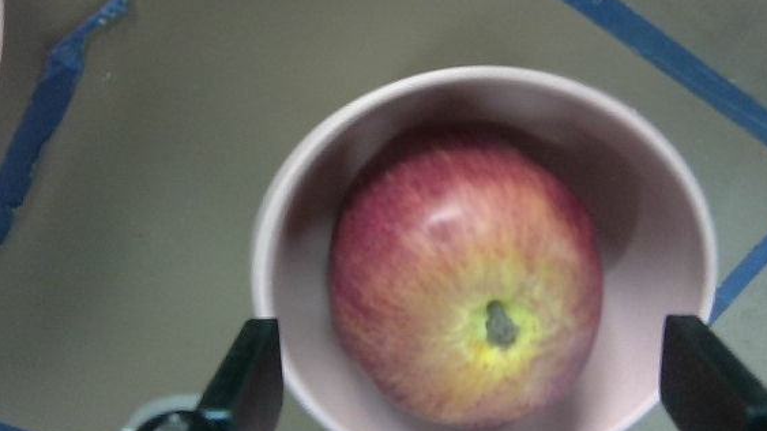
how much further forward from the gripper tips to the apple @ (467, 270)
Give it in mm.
9 mm
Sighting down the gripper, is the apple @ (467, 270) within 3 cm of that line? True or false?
True
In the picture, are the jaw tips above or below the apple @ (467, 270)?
Below
